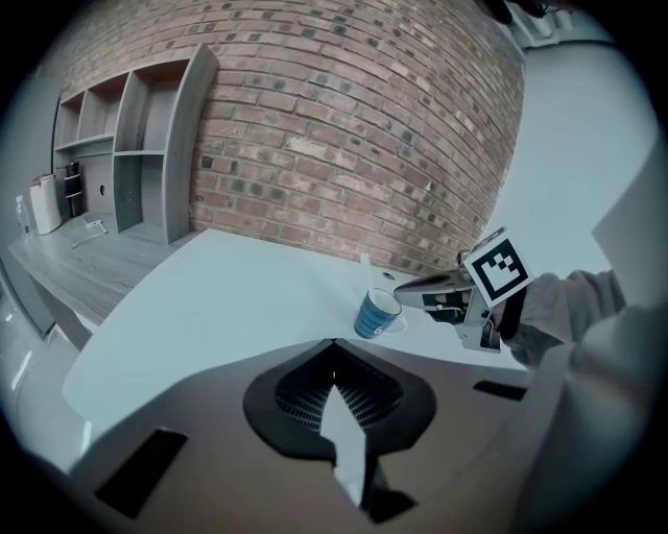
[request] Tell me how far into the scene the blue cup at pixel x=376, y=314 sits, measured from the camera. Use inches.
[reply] 10.7
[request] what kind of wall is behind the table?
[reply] a reddish brick wall
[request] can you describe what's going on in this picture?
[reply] a wide fisheye view shows a white table against a brick wall, with a blue cup that has something white sticking out of it. on the right, an arm in a grey sleeve holds a gripper-like device with a black and white square marker near the cup. on the left there's a grey wooden desk with shelves and a few items on it.
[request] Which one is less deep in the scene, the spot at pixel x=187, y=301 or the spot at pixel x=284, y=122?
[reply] spot at pixel x=187, y=301
